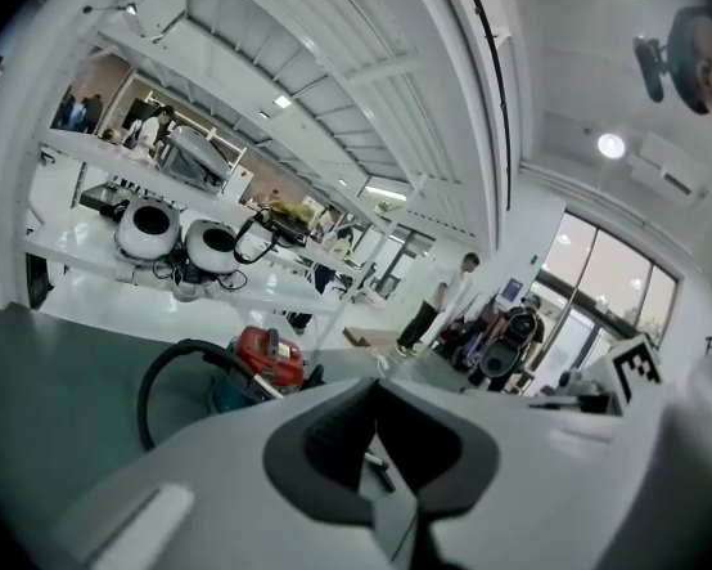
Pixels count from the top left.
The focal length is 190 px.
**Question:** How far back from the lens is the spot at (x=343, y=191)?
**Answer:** 1.07 meters

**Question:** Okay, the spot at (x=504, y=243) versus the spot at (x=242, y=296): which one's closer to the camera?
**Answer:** The spot at (x=242, y=296)

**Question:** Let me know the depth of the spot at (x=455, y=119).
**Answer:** 1.40 meters

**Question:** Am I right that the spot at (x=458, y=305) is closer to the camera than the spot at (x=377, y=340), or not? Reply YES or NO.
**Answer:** NO

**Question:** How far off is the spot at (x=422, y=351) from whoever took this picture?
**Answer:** 3.30 meters

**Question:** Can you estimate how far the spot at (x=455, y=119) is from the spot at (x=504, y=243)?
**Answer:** 3.50 meters

